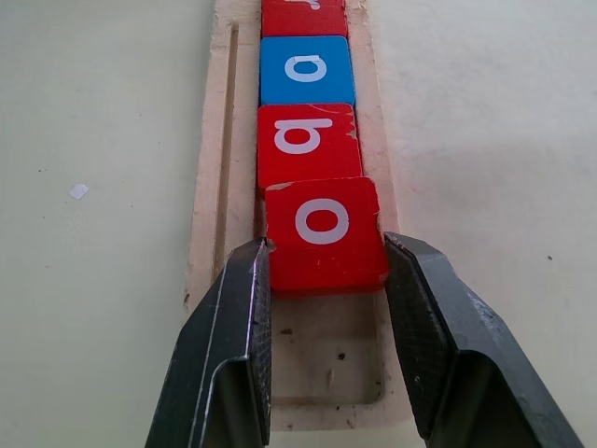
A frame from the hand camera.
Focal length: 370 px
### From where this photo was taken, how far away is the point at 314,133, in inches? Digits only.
4.4

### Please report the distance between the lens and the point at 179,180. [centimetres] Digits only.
11.7

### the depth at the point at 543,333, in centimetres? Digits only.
9.9

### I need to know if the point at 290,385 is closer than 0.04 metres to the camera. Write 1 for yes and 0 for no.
0

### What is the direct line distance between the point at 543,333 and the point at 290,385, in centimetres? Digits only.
7.0

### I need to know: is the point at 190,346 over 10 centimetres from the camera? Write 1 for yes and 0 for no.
0

